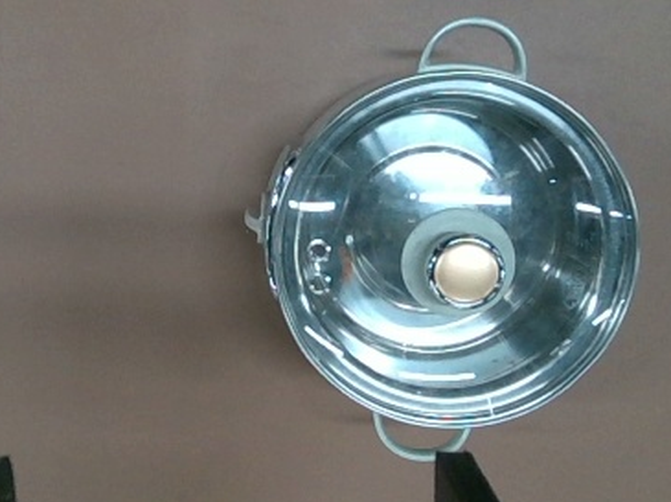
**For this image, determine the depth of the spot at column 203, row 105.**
approx. 592 mm

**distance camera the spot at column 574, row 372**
approx. 501 mm

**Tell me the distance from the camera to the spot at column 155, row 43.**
approx. 581 mm

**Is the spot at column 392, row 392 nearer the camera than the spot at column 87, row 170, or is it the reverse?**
the spot at column 392, row 392

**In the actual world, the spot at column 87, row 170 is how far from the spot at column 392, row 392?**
approx. 318 mm

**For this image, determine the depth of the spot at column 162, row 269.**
approx. 617 mm

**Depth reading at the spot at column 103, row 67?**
approx. 584 mm

